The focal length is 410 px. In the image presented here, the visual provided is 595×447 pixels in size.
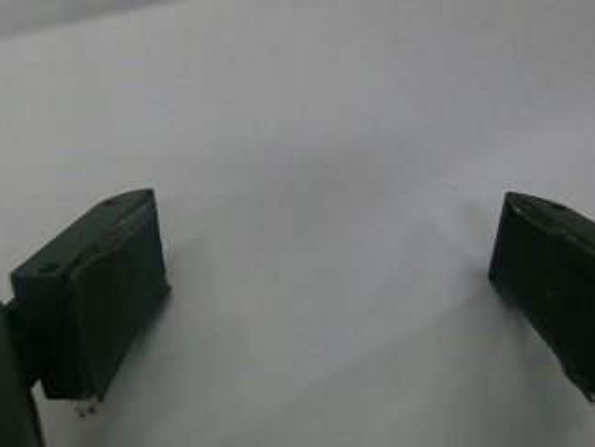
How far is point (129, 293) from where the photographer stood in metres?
0.075

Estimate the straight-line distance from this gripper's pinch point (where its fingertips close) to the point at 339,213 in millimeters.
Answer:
10

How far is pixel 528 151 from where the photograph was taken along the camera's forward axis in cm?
13.1

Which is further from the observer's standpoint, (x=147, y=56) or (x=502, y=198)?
(x=147, y=56)

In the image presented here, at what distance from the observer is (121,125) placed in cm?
13.4

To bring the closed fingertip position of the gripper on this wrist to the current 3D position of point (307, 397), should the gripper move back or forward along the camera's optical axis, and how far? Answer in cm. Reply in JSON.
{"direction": "back", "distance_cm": 1.9}

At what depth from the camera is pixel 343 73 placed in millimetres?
151

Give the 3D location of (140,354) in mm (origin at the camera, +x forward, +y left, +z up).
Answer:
(93, 36, -30)

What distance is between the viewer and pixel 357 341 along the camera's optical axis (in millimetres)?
95

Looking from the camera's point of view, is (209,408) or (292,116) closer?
(209,408)

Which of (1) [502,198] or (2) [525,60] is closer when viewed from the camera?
(1) [502,198]

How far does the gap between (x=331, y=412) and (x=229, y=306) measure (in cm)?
3.4

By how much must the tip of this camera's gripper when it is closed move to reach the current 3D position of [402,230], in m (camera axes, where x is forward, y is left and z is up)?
(0.005, -0.024, -0.006)

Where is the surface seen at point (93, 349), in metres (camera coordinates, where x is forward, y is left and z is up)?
(0.064, 0.032, -0.020)

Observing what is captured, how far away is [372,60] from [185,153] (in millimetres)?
82

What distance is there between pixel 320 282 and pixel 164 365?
42 millimetres

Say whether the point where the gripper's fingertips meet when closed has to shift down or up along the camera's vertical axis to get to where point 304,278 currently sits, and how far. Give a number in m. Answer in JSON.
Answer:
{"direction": "down", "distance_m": 0.019}

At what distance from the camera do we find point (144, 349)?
0.094 m

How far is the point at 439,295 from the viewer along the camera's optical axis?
102mm

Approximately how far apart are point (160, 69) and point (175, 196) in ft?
0.200

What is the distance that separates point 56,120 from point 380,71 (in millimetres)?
115

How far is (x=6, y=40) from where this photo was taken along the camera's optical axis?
0.523 feet

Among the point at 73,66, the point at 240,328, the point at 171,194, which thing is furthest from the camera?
the point at 73,66

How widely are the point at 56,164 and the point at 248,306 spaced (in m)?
0.077

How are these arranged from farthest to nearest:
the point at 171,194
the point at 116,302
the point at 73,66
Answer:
the point at 73,66
the point at 171,194
the point at 116,302

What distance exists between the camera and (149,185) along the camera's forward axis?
12.1 cm

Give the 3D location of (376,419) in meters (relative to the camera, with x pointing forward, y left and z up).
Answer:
(0.086, -0.017, -0.042)
